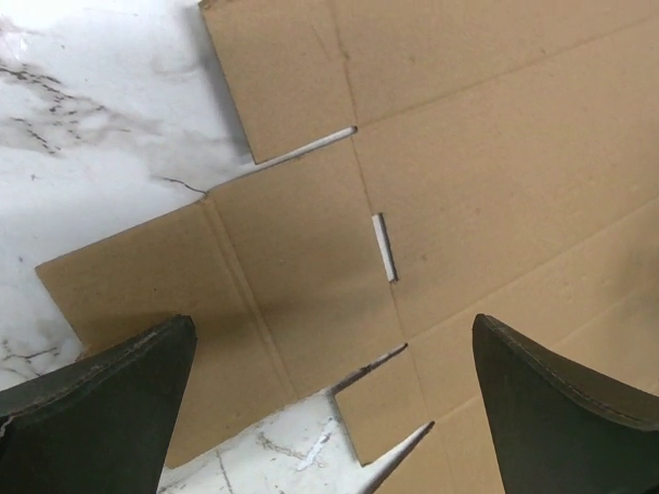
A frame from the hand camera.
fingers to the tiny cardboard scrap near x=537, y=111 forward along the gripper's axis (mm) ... 92
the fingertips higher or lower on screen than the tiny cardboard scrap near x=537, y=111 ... lower
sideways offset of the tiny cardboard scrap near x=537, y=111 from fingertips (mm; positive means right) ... +84
